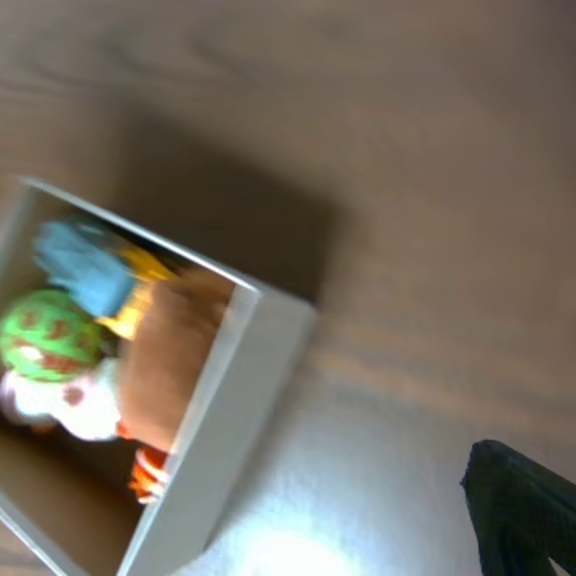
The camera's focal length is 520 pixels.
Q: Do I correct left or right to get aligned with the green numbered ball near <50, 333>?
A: Left
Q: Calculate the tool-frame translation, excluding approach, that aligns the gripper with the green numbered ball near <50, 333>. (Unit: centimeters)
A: Left by 10.8 cm / down by 9.3 cm
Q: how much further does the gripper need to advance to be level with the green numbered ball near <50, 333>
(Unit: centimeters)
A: 21.5 cm
